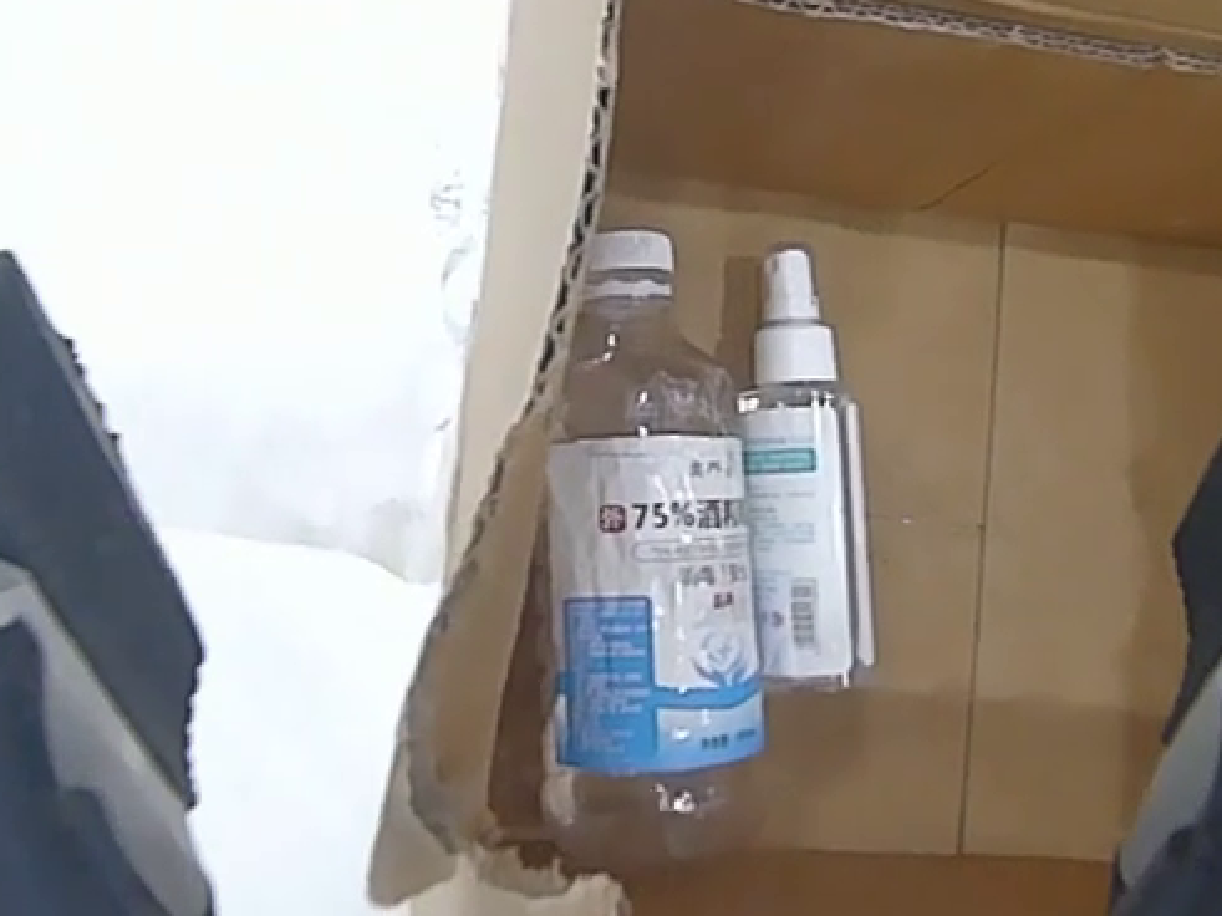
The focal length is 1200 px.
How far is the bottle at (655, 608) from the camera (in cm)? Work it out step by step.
Actual span: about 18.4 cm
Edges: (653, 865), (658, 233)
Span in the image = sqrt((658 - 653)^2 + (865 - 233)^2) = 632 px
Distance = focal length * actual span / span in the image = 1200 * 18.4 / 632 = 34.9 cm
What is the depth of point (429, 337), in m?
0.399
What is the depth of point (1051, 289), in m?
0.437
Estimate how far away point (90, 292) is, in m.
0.381
